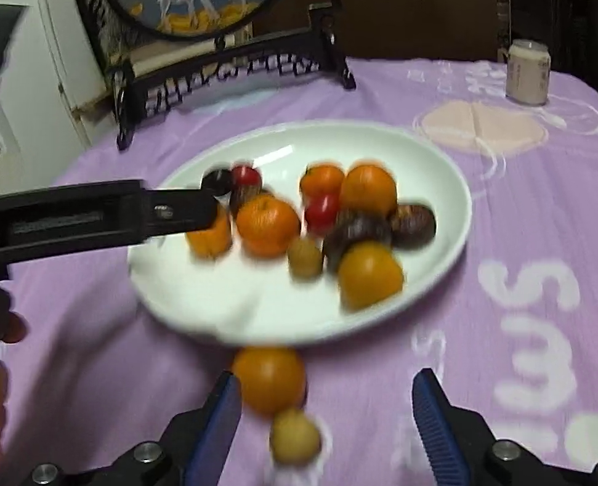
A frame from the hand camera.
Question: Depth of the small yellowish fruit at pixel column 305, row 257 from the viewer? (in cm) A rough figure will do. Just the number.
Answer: 24

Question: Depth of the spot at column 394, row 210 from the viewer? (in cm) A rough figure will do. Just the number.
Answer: 24

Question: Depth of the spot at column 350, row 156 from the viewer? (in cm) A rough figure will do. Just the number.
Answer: 35

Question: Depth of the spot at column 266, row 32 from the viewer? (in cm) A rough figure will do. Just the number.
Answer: 118

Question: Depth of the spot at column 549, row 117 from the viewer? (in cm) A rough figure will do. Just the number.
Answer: 40

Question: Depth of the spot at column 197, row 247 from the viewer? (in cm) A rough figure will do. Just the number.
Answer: 27

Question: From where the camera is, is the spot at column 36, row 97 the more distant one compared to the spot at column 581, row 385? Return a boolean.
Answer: True

